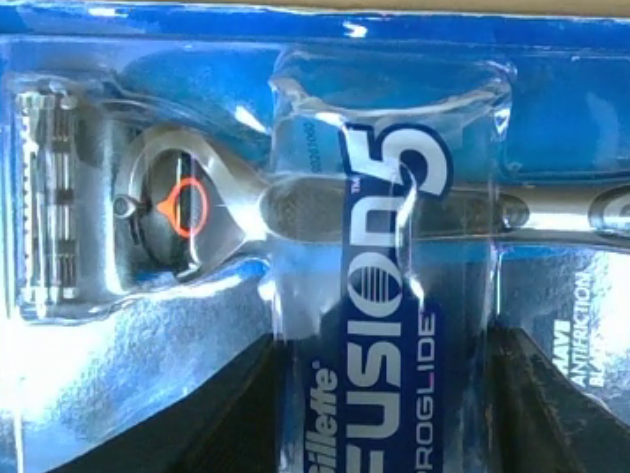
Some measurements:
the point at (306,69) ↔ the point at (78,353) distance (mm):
74
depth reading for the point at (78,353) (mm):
164
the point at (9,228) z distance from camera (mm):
163
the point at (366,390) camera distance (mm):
142
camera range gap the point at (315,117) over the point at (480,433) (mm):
52
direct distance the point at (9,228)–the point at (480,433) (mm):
110
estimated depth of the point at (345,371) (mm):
142
